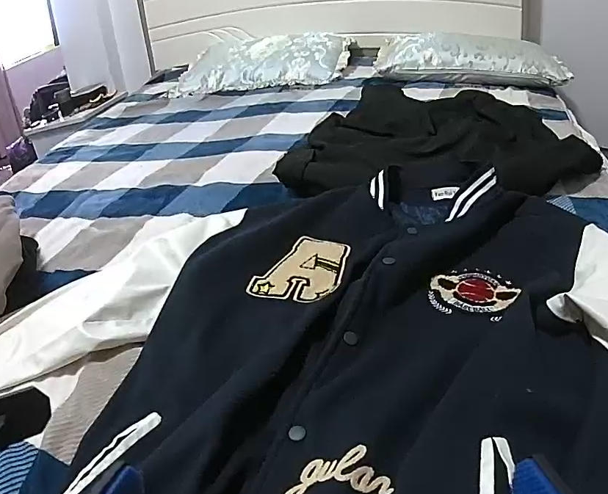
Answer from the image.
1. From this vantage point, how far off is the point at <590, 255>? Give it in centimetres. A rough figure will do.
46
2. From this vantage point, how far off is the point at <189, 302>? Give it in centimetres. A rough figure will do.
48
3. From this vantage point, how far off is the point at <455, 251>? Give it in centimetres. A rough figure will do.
53
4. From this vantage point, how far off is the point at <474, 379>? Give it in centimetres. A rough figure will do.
32
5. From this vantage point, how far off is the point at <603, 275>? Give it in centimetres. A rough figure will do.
41
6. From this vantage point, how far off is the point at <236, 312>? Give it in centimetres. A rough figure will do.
48
